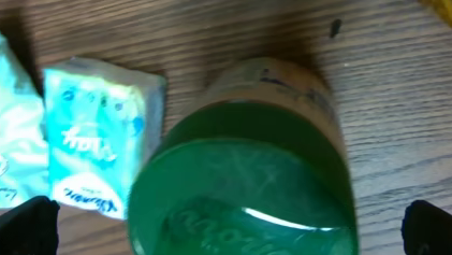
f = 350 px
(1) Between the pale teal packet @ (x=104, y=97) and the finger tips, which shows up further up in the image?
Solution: The pale teal packet @ (x=104, y=97) is further up in the image.
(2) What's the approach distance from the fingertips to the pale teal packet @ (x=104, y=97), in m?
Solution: Something like 0.068 metres.
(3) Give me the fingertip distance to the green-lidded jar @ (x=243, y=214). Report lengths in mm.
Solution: My estimate: 6 millimetres.
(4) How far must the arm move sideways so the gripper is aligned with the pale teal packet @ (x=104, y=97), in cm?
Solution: Looks like 6.0 centimetres to the left.
